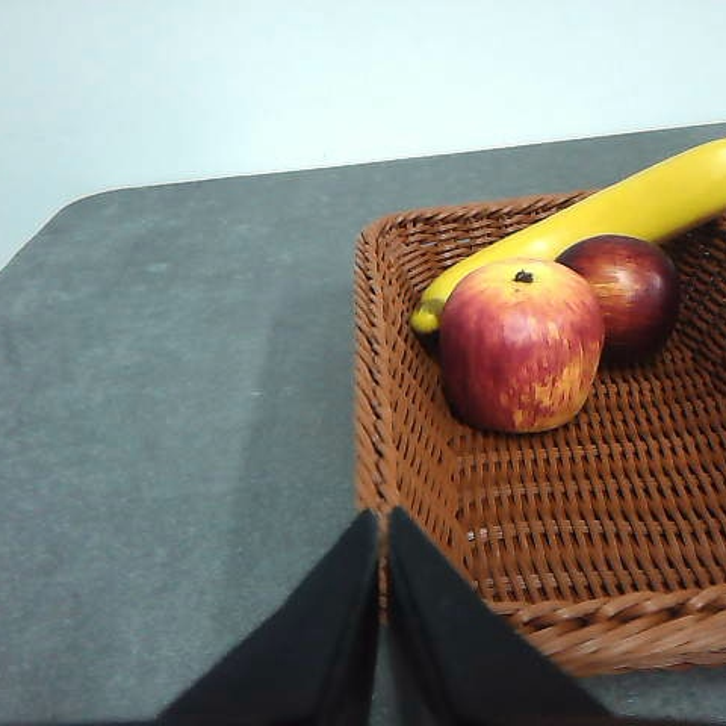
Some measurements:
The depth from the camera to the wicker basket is 26cm.
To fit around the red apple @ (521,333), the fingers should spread 7cm.
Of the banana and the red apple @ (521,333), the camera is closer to the red apple.
